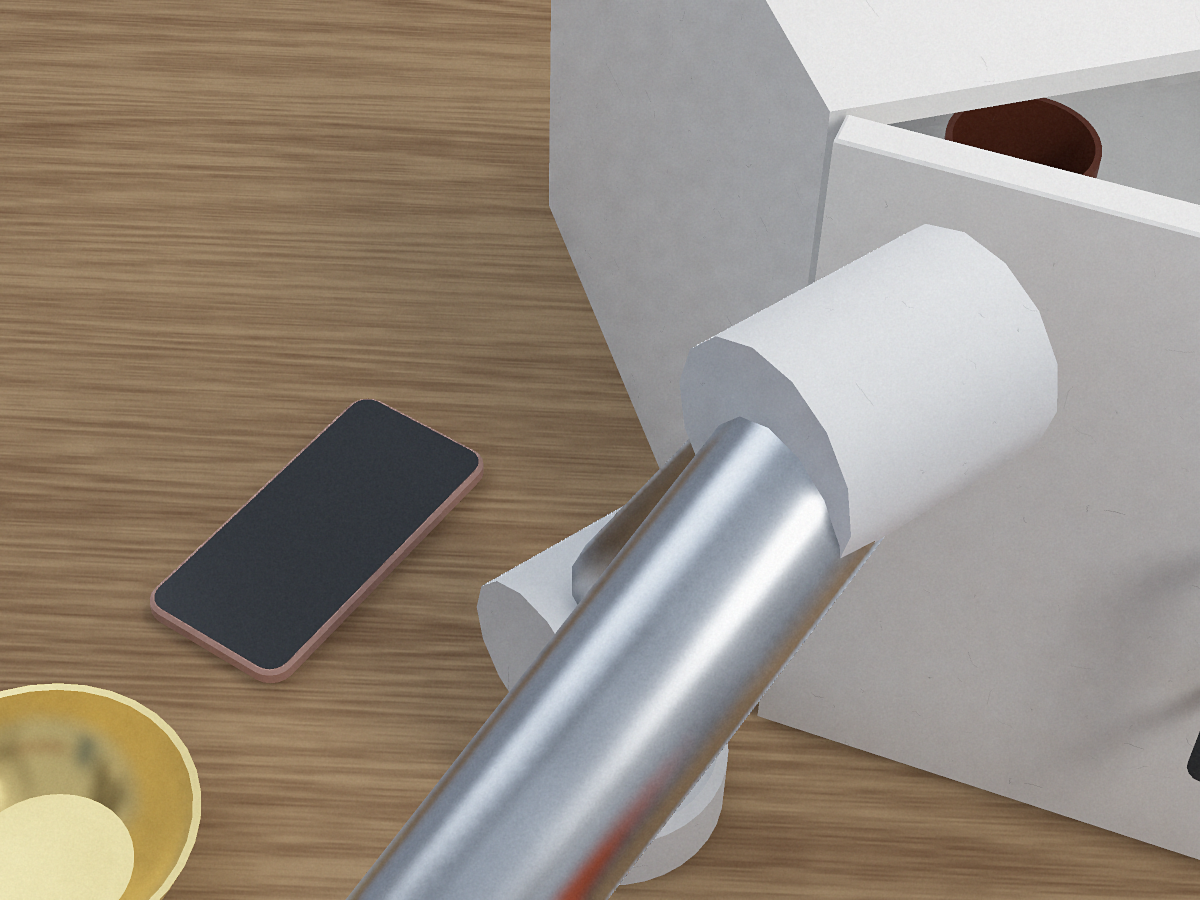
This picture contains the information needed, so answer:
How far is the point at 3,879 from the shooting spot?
81.1 centimetres

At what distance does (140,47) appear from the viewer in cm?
116.0

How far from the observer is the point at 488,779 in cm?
53.7

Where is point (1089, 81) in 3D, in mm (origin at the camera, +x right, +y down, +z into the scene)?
(153, -115, 689)

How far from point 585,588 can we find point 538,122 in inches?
17.99

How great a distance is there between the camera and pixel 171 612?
2.929ft

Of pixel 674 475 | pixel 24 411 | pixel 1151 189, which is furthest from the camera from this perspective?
pixel 1151 189

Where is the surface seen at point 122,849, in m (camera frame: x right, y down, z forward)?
(-0.178, 0.149, 0.821)

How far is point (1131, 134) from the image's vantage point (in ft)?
3.666

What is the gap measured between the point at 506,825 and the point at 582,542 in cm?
23.4

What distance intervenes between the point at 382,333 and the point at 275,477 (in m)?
0.106

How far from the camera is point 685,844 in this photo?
32.05 inches

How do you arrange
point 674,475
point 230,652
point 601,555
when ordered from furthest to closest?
1. point 230,652
2. point 601,555
3. point 674,475

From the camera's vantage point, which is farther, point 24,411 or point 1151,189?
point 1151,189

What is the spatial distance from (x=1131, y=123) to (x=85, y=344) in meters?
0.533

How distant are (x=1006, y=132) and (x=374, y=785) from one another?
1.374 ft

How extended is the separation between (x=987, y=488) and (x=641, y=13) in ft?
0.797

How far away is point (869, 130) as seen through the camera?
2.170 feet

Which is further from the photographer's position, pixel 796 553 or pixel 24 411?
pixel 24 411

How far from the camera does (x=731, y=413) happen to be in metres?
0.566

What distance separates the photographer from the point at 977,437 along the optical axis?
56.0 centimetres

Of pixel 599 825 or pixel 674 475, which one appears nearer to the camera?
pixel 599 825

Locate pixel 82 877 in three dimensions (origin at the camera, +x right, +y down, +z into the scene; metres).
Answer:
(-0.191, 0.158, 0.813)
